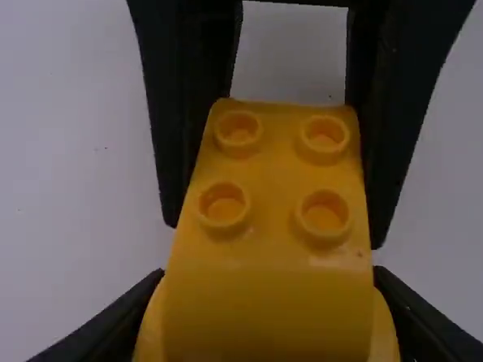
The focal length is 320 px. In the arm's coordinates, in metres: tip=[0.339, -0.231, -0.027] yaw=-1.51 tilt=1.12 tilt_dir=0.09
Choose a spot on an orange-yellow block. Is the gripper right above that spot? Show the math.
Orange-yellow block: at (268, 280)
Where the gripper would land: (268, 285)
Gap right in the picture ≈ 0.003 m
Gap up in the picture ≈ -0.013 m
Picture right, in the arm's axes = (cos(yaw), sin(yaw)) = (cos(-1.51), sin(-1.51)) = (0.061, -0.998)
Picture up, in the arm's axes = (-sin(yaw), cos(yaw)) = (0.998, 0.061)
Move = gap right × picture right + gap up × picture up = 0.003 × (0.061, -0.998) + (-0.013) × (0.998, 0.061) = (-0.013, -0.004) m
Goal = tip + move = (0.339, -0.231) + (-0.013, -0.004) = (0.326, -0.235) m
Distance to move = √((-0.013)² + (-0.004)²) = 0.014 m
Lined up (within 0.02 m)? 0.014 < 0.02, so yes
